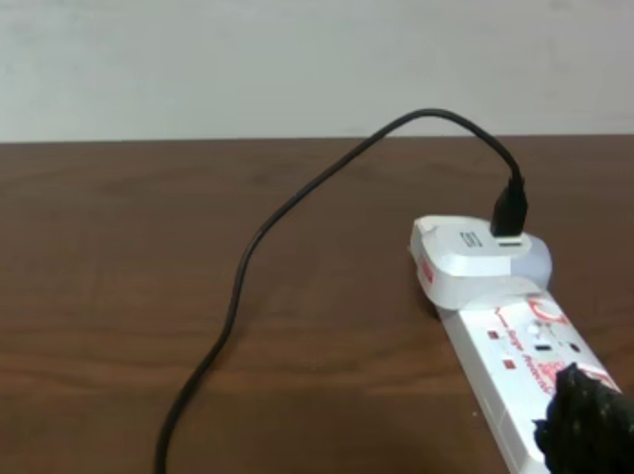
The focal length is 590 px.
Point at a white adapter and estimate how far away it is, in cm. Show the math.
Location: (482, 271)
Endpoints: (463, 369), (568, 319)
Size in pixels = √((568 − 463)² + (369 − 319)²) = 116 px
Real size ≈ 6.5 cm
Depth = focal length × real size ÷ size in pixels = 590 × 6.5 ÷ 116 = 33.1 cm
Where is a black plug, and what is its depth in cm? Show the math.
Location: (511, 211)
Endpoints: (503, 237), (520, 176)
Size in pixels = √((520 − 503)² + (237 − 176)²) = 63 px
Real size ≈ 3.6 cm
Depth = focal length × real size ÷ size in pixels = 590 × 3.6 ÷ 63 = 33.7 cm
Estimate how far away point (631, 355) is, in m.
0.334
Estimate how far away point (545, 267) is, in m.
0.325
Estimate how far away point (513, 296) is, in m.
0.330
